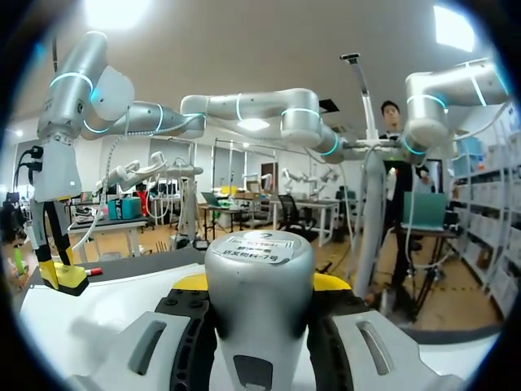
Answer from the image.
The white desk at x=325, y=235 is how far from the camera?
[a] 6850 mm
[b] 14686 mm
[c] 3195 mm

[c] 3195 mm

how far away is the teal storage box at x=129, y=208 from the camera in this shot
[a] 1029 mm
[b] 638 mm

[a] 1029 mm

